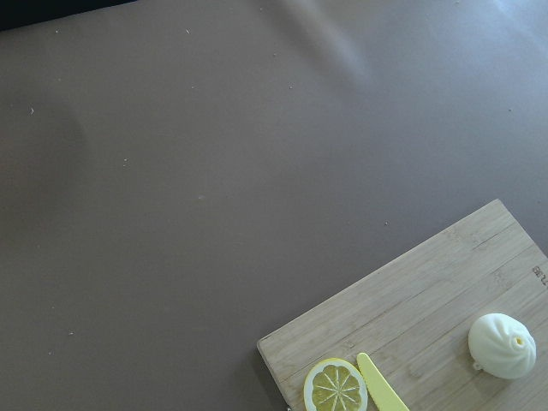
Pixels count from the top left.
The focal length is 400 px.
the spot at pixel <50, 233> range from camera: 391 millimeters.
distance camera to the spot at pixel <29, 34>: 489 millimeters.
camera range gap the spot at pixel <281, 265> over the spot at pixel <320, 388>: 64 millimeters.
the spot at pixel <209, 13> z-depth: 551 millimeters.
